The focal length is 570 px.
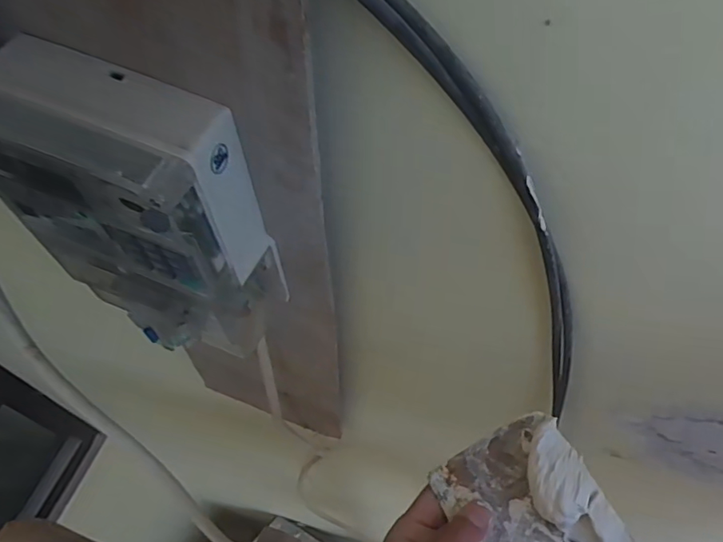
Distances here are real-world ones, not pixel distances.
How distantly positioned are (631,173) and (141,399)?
584 millimetres

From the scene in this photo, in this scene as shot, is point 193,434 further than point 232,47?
Yes

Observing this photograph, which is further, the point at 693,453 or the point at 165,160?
the point at 693,453

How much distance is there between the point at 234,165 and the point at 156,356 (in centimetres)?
41.4

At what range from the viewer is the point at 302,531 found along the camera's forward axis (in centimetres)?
153.5

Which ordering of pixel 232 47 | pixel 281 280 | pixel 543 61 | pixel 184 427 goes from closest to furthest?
pixel 232 47 → pixel 543 61 → pixel 281 280 → pixel 184 427

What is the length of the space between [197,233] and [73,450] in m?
1.247

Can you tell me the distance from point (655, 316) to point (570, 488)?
0.153 metres

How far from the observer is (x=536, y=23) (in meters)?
0.301

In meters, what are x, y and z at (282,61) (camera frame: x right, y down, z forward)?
(-0.032, -0.089, 0.266)

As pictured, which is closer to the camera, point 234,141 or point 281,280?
point 234,141

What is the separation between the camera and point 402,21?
248mm

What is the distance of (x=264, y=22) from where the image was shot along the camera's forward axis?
0.255 metres

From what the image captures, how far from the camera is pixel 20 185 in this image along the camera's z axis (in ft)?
1.111

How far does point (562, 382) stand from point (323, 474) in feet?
2.139

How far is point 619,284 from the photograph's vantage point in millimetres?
355

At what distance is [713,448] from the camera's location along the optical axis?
44.0 cm

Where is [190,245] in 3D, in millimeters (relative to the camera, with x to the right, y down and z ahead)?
(-86, -11, 310)

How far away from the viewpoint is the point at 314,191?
13.12 inches

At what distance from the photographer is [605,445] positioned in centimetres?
50.3

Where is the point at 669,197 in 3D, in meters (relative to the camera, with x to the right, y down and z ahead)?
(0.190, -0.045, 0.336)

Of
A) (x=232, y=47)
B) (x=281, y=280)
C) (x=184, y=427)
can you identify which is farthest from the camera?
(x=184, y=427)

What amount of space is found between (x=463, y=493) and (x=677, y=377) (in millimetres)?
201
